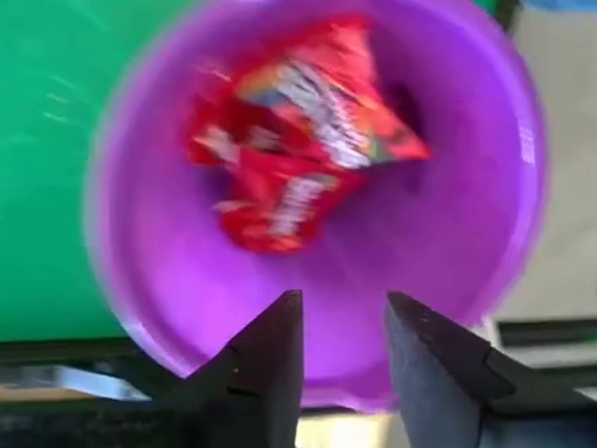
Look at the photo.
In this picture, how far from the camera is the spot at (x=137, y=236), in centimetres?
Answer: Around 16 cm.
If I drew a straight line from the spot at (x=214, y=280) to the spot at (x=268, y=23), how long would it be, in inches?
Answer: Roughly 5 in in a straight line.
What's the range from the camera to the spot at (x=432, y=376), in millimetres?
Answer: 75 mm or so.
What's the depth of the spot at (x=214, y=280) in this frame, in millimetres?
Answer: Roughly 211 mm from the viewpoint.
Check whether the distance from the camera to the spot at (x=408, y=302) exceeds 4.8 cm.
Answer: yes
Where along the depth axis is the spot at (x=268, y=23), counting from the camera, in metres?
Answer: 0.14 m or so.
